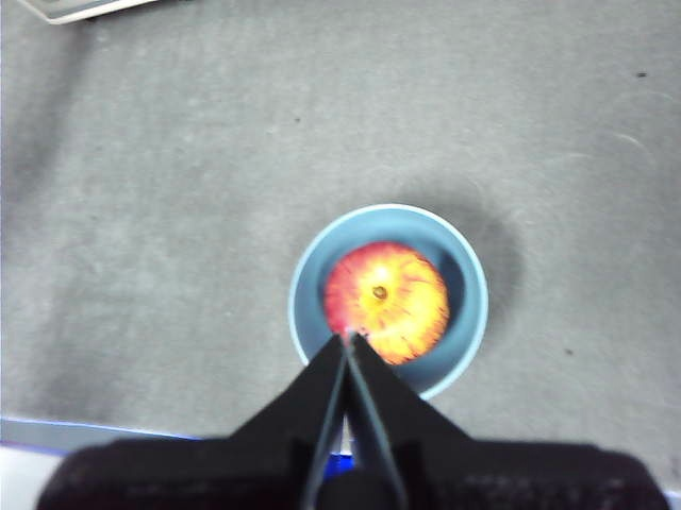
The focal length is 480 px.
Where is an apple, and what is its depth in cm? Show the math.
Position in the image: (384, 291)
Endpoints: (333, 267), (444, 331)
Size in pixels = sqrt((444 - 333)**2 + (331 - 267)**2) = 128 px
True size ~ 7.5 cm
Distance from the camera = focal length * true size / size in pixels = 480 * 7.5 / 128 = 28.1 cm
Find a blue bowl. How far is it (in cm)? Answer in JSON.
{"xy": [415, 227], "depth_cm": 30.7}
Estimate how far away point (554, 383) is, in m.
0.292
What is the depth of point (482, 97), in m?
0.348
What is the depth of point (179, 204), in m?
0.424
